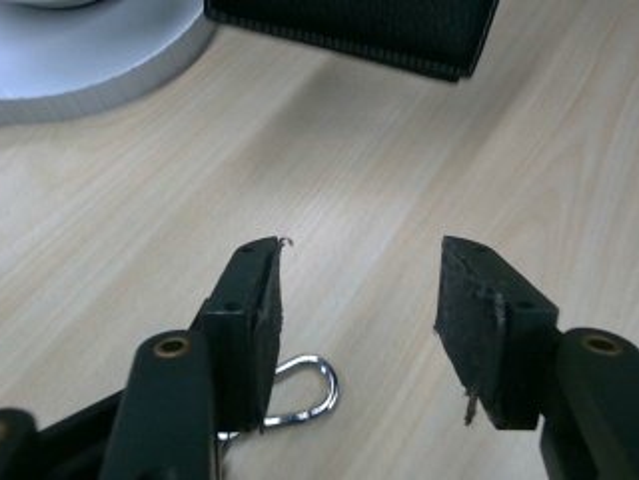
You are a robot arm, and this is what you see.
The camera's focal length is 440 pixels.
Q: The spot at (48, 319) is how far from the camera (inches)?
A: 6.4 inches.
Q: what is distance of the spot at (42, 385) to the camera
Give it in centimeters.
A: 15.2 centimeters.
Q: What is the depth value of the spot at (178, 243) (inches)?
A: 6.9 inches.
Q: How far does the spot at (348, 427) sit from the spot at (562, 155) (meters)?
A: 0.151 meters.
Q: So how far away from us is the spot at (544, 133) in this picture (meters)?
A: 0.200 meters.
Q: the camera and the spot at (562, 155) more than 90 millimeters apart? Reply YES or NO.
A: YES.
